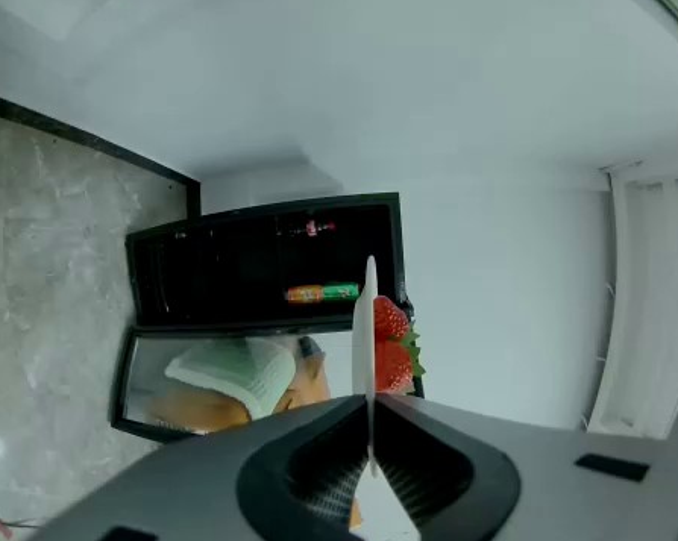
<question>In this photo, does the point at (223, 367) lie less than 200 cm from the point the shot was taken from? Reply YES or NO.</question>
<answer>YES</answer>
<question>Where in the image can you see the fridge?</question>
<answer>(263, 268)</answer>
